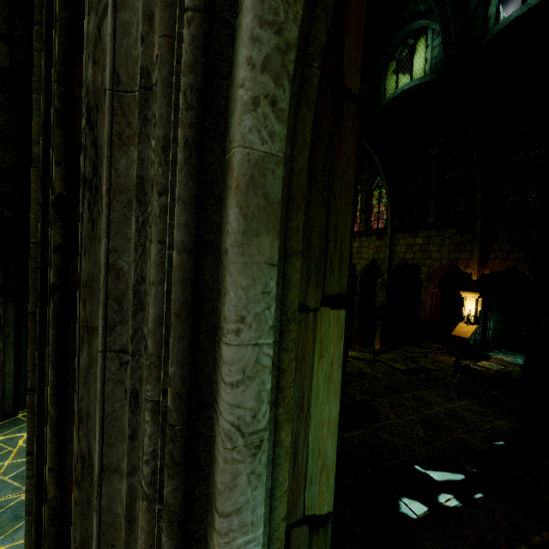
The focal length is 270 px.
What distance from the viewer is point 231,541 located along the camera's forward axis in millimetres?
790

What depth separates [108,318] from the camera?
1234mm

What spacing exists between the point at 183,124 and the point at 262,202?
305mm

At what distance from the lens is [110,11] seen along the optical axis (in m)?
1.16

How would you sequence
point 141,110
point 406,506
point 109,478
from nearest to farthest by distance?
1. point 141,110
2. point 109,478
3. point 406,506

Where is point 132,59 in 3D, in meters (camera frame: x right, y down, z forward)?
(-0.62, -0.94, 1.20)

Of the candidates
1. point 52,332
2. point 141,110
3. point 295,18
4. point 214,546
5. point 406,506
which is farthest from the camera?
point 406,506

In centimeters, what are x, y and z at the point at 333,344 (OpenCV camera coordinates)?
(41, 49, 192)

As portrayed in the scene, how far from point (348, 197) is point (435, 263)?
57.4 feet

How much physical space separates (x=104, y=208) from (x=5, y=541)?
5.60 m

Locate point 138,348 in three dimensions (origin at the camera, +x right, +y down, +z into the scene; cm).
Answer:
(-60, 33, 122)

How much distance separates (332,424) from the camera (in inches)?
77.2

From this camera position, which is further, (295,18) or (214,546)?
(214,546)

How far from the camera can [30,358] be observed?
2152 millimetres

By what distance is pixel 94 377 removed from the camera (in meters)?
1.25

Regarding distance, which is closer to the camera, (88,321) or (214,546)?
(214,546)

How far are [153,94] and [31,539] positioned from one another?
11.2 feet

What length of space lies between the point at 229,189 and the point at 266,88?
278mm

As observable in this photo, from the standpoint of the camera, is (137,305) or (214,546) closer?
(214,546)

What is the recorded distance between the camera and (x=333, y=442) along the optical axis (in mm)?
1975

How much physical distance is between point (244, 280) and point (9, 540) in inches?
235

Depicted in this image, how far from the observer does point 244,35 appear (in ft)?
2.30

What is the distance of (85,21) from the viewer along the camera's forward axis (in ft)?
3.85
